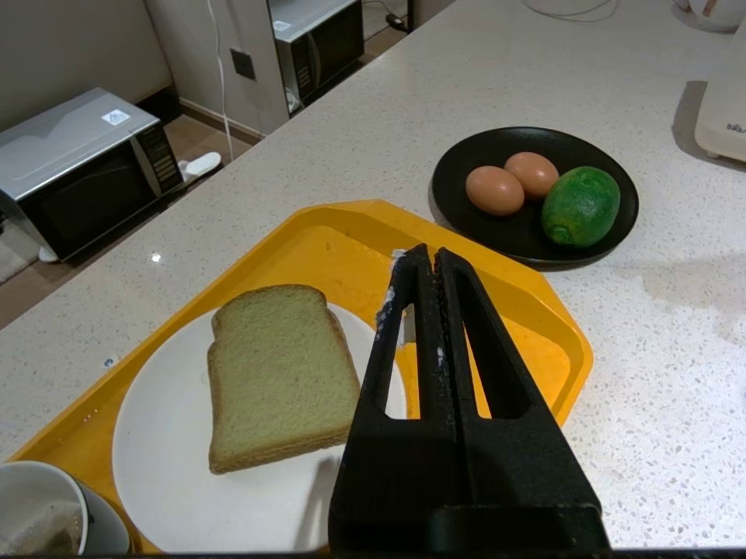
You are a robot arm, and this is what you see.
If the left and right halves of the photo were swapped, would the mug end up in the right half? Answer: yes
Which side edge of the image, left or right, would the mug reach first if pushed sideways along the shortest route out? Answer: left
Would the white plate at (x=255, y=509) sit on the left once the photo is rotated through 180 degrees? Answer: no
